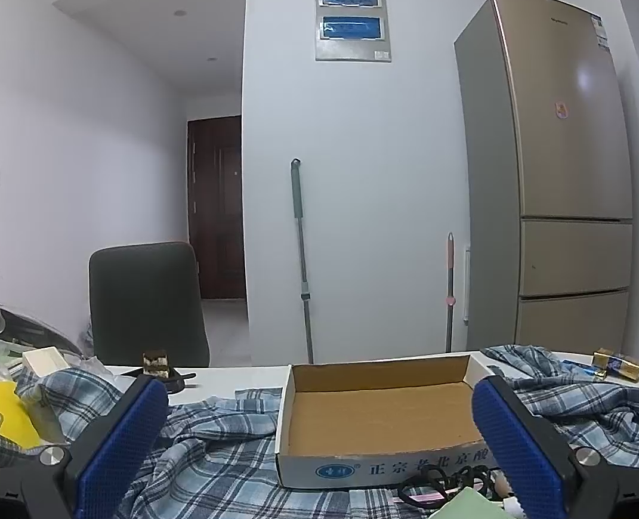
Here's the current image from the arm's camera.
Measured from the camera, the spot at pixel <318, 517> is 238 millimeters away.
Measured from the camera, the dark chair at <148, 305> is 1042 millimeters away.
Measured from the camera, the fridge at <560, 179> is 968 millimeters away.
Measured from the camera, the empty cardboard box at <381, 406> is 407 millimeters away.
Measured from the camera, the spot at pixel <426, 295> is 1531 millimeters away.
